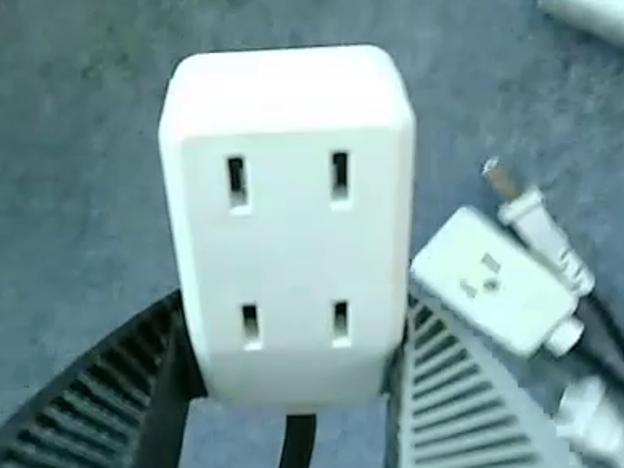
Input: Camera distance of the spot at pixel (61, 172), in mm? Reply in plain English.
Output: From where the picture was taken, the spot at pixel (61, 172) is about 293 mm away.
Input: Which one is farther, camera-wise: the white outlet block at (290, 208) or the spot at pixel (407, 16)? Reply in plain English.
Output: From the camera's viewpoint, the farther of the white outlet block at (290, 208) and the spot at pixel (407, 16) is the spot at pixel (407, 16).
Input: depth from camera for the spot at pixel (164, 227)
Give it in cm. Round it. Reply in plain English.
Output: Looking through the camera, the spot at pixel (164, 227) is about 29 cm away.
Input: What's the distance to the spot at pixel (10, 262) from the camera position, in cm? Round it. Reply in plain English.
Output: The spot at pixel (10, 262) appears at a camera distance of 31 cm.
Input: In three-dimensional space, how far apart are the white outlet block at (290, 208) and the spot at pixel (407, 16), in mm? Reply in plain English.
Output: The real-world distance between the white outlet block at (290, 208) and the spot at pixel (407, 16) is approximately 172 mm.
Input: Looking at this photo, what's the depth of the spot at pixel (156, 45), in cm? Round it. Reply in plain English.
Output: The spot at pixel (156, 45) appears at a camera distance of 27 cm.
